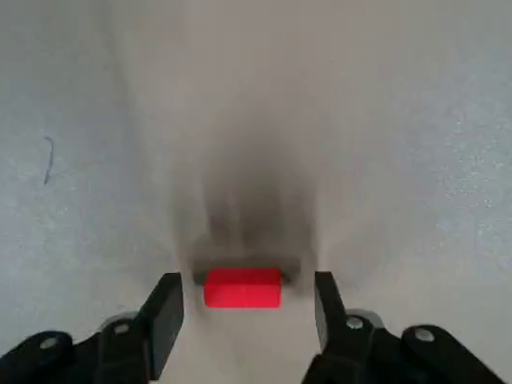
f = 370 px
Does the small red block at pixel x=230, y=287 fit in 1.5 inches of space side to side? yes
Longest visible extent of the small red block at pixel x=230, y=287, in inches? I'd say 1.2 inches.
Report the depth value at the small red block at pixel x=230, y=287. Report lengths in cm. Estimated at 15.1 centimeters.
